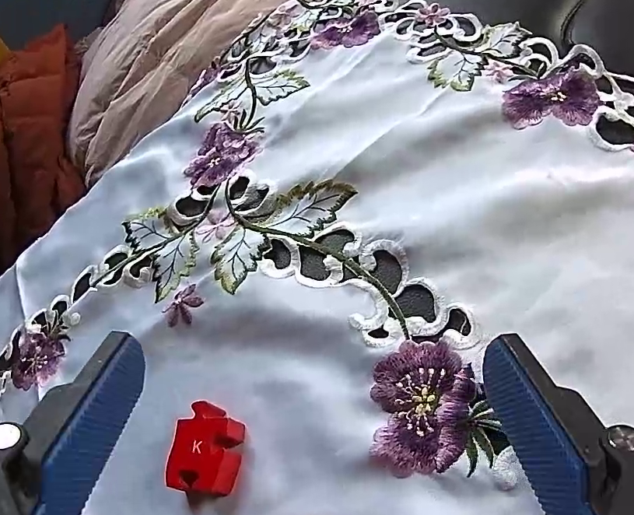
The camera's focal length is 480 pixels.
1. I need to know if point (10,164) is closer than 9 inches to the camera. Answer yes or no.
no
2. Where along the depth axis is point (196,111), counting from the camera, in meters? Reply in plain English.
From the viewpoint of this photo, point (196,111) is 0.39 meters away.
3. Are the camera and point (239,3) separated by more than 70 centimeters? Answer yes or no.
no
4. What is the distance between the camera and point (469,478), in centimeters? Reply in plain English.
From where the picture was taken, point (469,478) is about 17 centimeters away.
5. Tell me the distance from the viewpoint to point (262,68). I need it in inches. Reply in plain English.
From where the picture was taken, point (262,68) is about 15 inches away.
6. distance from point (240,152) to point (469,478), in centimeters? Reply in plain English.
The distance separating point (240,152) and point (469,478) is roughly 26 centimeters.
